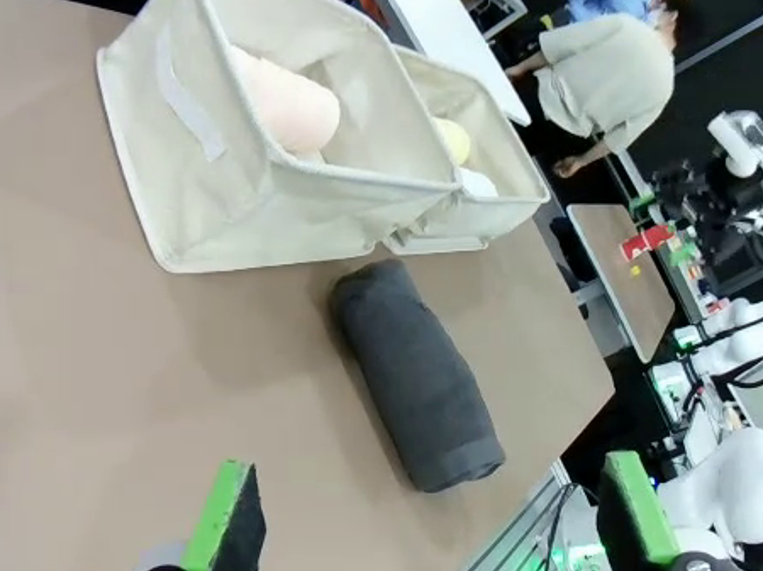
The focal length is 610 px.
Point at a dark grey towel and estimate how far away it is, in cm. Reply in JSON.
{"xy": [417, 376], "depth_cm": 50.8}
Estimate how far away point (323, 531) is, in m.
0.425
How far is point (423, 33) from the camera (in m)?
1.221
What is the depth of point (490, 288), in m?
0.863
